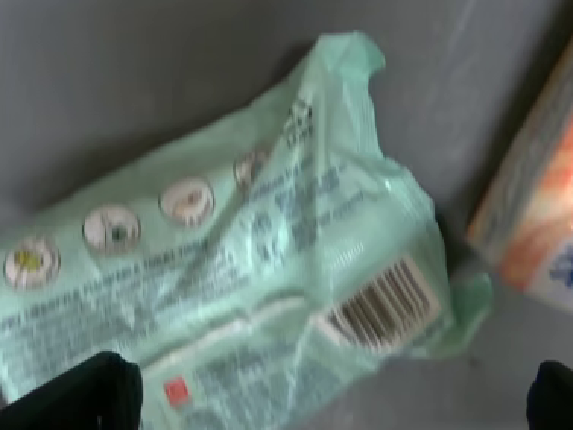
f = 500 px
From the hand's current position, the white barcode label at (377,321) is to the right.
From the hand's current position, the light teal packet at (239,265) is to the left.
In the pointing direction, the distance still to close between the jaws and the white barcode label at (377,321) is 2 cm.
